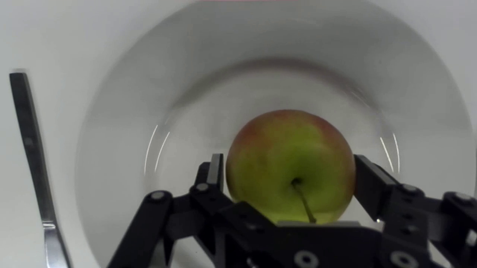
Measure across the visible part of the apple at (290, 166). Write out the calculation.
True span ≈ 6.8 cm
Edges: (226, 165), (354, 167)
Span in the image = sqrt((354 - 226)^2 + (167 - 165)^2) = 128 px
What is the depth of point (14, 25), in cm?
17.0
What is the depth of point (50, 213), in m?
0.191
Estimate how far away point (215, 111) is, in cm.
17.3
